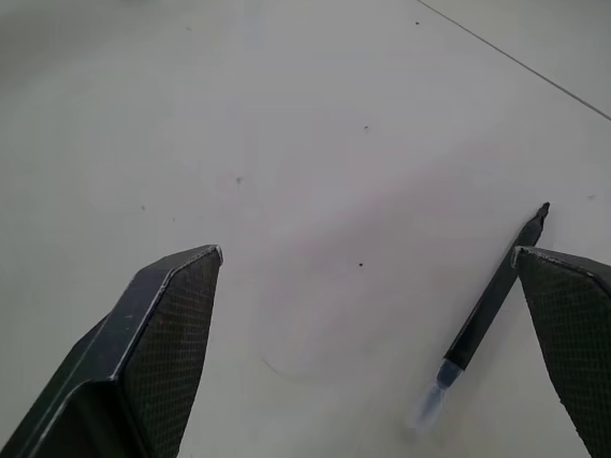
1. Determine whether pixel (551, 372) is located at a distance greater than 20 cm from the camera.
a. No b. Yes
a.
2. Depth estimate for pixel (182, 398), please.
a. 7.5 cm b. 4.7 cm
a.
3. Give me the range from the camera to pixel (416, 418).
a. 6.0 cm b. 3.7 cm c. 9.8 cm d. 16.0 cm
d.
4. Along the viewing direction, how far away is pixel (423, 394)?
a. 47.7 cm b. 28.2 cm c. 16.7 cm d. 80.8 cm
c.
5. Quick one: depth of pixel (166, 360)?
a. 14.2 cm b. 3.4 cm c. 1.6 cm d. 6.9 cm
d.
6. what is distance of pixel (179, 393) to the camera
a. 7.4 cm b. 10.8 cm c. 23.3 cm d. 15.9 cm
a.
7. how far apart pixel (166, 360) and pixel (179, 393)
I need it in cm.
0.9 cm
8. What is the distance between the camera and pixel (587, 399)?
a. 36.5 cm b. 7.3 cm c. 12.5 cm d. 21.4 cm
b.
